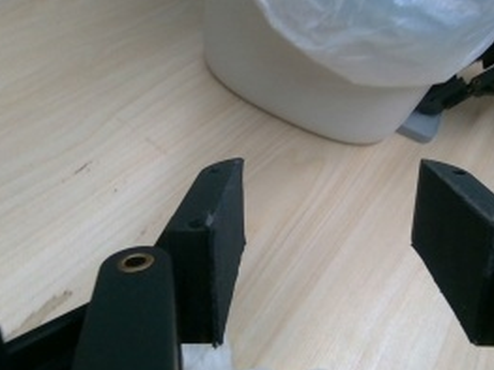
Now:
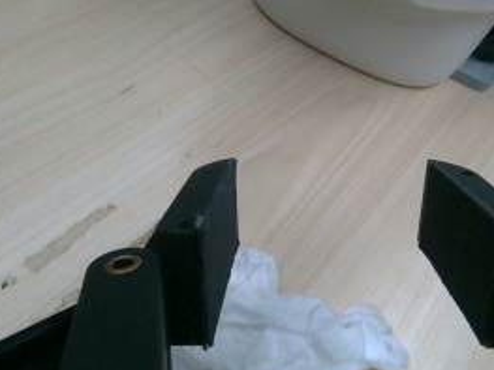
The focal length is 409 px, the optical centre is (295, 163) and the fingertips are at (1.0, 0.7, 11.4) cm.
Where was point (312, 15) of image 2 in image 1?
[262, 84]
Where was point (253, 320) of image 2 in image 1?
out of view
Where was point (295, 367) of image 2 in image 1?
out of view
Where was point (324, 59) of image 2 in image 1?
[275, 121]
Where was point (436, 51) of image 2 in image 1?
[378, 114]
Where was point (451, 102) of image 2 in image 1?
[397, 156]
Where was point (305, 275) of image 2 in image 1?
[258, 345]
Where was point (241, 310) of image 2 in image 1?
out of view
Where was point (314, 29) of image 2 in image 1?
[265, 95]
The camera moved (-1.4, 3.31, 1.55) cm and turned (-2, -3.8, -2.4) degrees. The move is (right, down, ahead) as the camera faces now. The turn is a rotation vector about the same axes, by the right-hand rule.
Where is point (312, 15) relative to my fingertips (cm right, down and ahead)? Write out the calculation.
Match in image 1: (262, 84)
Lens distortion: small
With the camera's turn undone = (262, 84) rotated by (2, 3.8, 2.4) degrees = (293, 69)
Parallax in y = 69 - 15 = 54 px
Pixels from centre = 69 - 163 = -94 px
Depth = (focal length * move down - pixels from centre * move ahead) / parallax = (409 * 3.31 - (-94) * 1.55) / 54 = (1353.79 - (-145.7)) / 54 = 1499.49 / 54 = 27.8 cm
Right of the camera = (x - centre x) * depth / focal length = (312 - 295) * 27.8 / 409 = 1.2 cm
Down from the camera = (y - centre y) * depth / focal length = (15 - 163) * 27.8 / 409 = -10.1 cm
Offset = (right, down, depth) - fingertips = (1.2, -10.1, 27.8) - (1.0, 0.7, 11.4) = (0.2, -10.8, 16.4) cm
Between the fingers? no
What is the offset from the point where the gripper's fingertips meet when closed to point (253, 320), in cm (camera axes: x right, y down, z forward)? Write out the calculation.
Match in image 1: out of view, so can't triangulate
Depth ≈ 17.4 cm
Right of the camera = (x - centre x) * depth / focal length = (253 - 295) * 17.4 / 409 = -1.8 cm
Down from the camera = (y - centre y) * depth / focal length = (320 - 163) * 17.4 / 409 = 6.7 cm
Offset = (right, down, depth) - fingertips = (-1.8, 6.7, 17.4) - (1.0, 0.7, 11.4) = (-2.8, 6.0, 6.0) cm
Between the fingers? no
